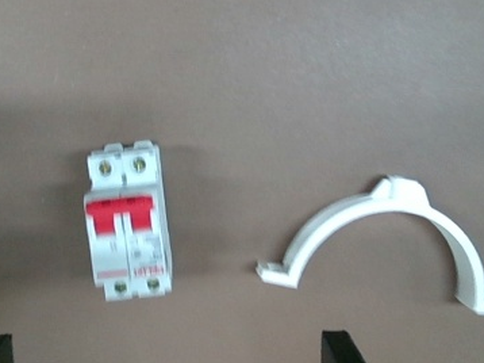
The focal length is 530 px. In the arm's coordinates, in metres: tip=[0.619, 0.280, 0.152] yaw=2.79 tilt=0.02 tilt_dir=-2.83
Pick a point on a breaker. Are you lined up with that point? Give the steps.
Breaker: pixel (127, 220)
Going straight down, the gripper lands at: (177, 225)
Offset right in the picture ≈ -0.021 m
Offset up in the picture ≈ 0.020 m
Picture right, in the arm's axes = (cos(yaw), sin(yaw)) = (cos(2.79), sin(2.79)) = (-0.939, 0.344)
Picture up, in the arm's axes = (-sin(yaw), cos(yaw)) = (-0.344, -0.939)
Move = offset right · picture right + offset up · picture up = -0.021 · (-0.939, 0.344) + 0.020 · (-0.344, -0.939) = (0.013, -0.026) m
New position = tip + move = (0.619, 0.280) + (0.013, -0.026) = (0.632, 0.254) m
Distance to move = √(0.013² + (-0.026)²) = 0.029 m
Lined up (within 0.02 m)? 0.029 ≥ 0.02, so no
